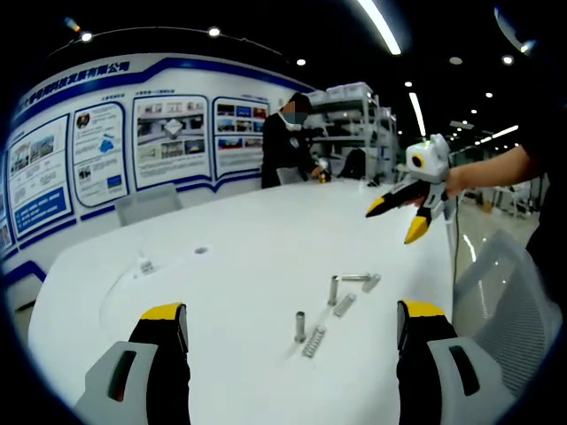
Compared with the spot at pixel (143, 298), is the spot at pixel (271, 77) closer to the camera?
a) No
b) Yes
a
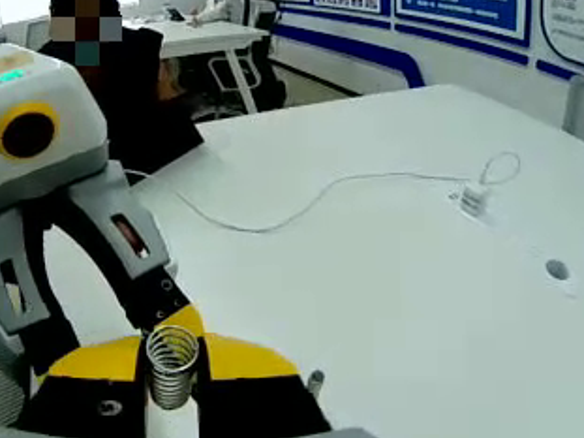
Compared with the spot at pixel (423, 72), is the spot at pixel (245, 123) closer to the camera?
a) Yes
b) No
a
